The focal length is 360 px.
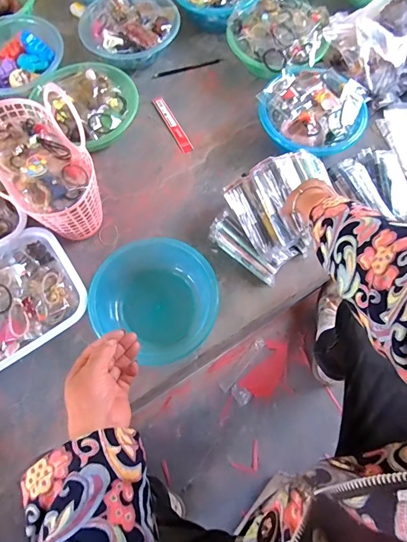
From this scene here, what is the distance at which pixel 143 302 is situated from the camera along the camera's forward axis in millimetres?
694

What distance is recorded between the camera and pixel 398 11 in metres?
0.822

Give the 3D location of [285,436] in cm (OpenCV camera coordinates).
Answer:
(18.0, 36.3, 79.1)

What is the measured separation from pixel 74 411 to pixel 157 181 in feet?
1.832

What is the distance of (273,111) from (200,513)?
0.856 m

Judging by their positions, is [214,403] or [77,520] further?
[214,403]

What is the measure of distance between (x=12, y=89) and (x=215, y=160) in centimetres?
50.3

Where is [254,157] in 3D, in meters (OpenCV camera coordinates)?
(0.115, -0.258, 0.817)

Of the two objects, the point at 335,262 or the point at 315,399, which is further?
the point at 315,399

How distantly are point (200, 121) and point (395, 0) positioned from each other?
20.67 inches

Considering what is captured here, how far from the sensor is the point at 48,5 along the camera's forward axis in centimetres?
103.8

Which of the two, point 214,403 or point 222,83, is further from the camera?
point 222,83

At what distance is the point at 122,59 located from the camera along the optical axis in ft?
2.831

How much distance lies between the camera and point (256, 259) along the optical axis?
701 millimetres

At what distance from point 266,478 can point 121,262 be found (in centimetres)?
54.5

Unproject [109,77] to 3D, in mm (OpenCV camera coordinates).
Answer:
(-214, -443, 822)

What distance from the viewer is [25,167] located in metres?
0.638

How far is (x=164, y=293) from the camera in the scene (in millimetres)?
702

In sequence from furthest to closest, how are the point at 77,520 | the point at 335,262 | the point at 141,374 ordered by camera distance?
the point at 141,374, the point at 335,262, the point at 77,520

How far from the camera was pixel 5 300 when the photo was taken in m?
0.635

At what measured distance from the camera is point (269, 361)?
0.854m

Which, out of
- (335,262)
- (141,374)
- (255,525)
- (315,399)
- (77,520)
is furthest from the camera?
(315,399)

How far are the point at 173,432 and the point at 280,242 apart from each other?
0.478 metres
